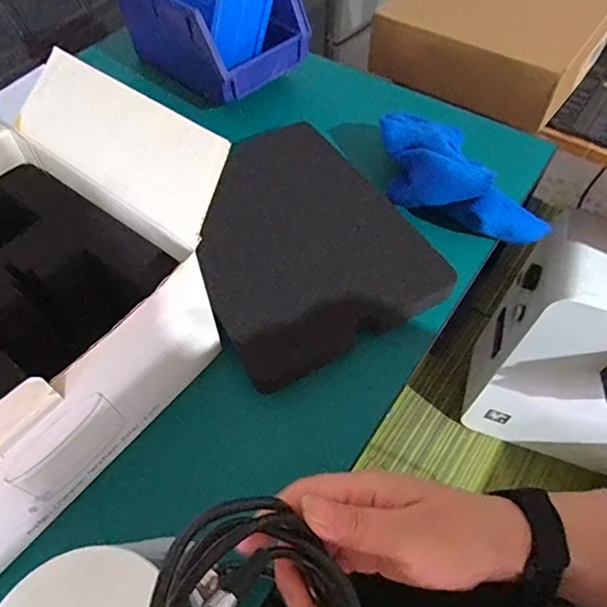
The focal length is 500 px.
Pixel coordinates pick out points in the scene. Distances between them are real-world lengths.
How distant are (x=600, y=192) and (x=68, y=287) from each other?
56.82 inches

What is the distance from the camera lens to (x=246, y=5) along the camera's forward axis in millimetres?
559

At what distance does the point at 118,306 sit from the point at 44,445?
0.305ft

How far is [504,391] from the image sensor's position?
0.969 meters

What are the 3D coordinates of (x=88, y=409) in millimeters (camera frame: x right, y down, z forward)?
(-131, 65, 301)

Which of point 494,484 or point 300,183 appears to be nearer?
point 300,183

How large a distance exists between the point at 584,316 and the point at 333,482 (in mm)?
614

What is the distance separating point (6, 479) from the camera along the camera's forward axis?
10.77 inches

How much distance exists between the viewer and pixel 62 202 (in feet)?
1.246

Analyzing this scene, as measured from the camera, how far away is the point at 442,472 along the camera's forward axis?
3.549ft

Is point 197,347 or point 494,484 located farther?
point 494,484

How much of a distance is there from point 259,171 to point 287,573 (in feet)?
1.189

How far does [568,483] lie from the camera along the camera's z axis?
3.544 feet

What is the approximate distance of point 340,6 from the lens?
1069mm

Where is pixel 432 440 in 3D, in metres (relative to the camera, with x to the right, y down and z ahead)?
(0.293, 0.312, 1.125)

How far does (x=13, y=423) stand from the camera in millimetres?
248

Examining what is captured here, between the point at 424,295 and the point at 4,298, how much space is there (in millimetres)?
322

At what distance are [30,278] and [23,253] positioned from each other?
0.083ft

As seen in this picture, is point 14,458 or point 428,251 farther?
point 428,251

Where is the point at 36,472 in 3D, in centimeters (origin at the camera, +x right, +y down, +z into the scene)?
(-15.8, 10.0, 29.4)

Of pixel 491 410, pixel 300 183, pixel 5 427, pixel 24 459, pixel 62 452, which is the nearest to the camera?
pixel 5 427

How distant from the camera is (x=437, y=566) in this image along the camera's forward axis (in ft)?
0.821

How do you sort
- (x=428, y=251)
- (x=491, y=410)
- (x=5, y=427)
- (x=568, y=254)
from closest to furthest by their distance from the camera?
(x=5, y=427), (x=428, y=251), (x=568, y=254), (x=491, y=410)
